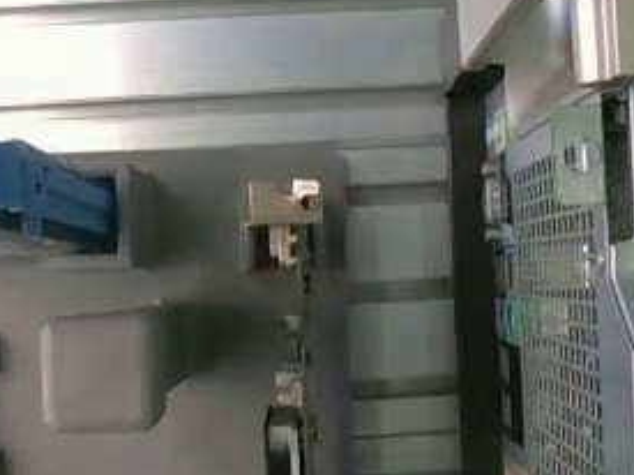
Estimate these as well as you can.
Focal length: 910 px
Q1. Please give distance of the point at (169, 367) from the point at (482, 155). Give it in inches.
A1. 6.5

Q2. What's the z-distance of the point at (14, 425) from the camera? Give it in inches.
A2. 14.3

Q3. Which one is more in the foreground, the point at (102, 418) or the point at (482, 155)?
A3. point at (102, 418)

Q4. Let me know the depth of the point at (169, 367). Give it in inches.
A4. 9.7

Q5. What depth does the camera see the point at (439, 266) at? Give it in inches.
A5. 14.7

